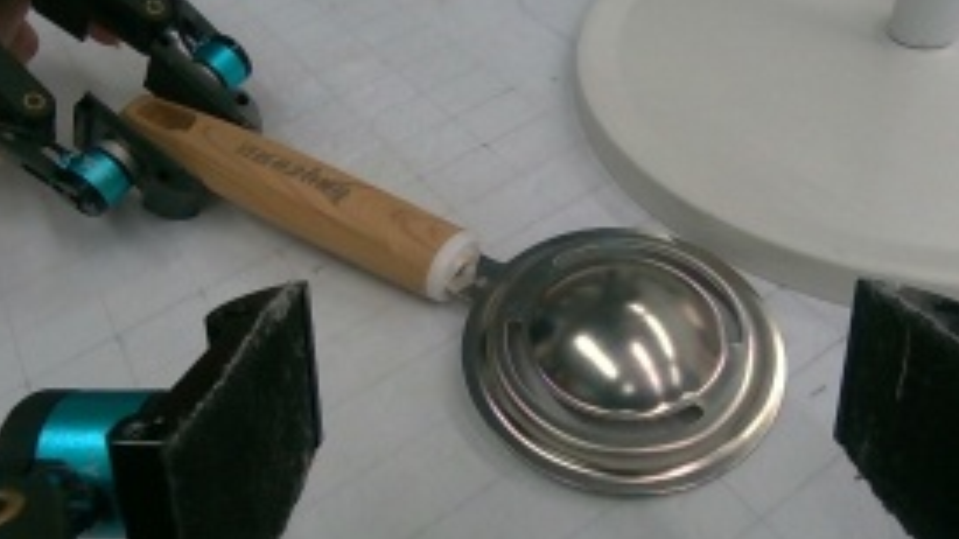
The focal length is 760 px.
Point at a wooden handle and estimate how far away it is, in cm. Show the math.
Pixel: (344, 215)
Opposite edges: (278, 226), (311, 160)
Size in pixels = √((311 - 278)² + (226 - 160)²) = 74 px
Real size ≈ 2.0 cm
Distance = focal length × real size / size in pixels = 760 × 2.0 / 74 = 20.5 cm
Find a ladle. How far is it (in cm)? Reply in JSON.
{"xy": [621, 334], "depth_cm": 17.3}
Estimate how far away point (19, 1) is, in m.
0.232
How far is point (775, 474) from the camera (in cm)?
15.5
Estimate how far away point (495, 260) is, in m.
0.198
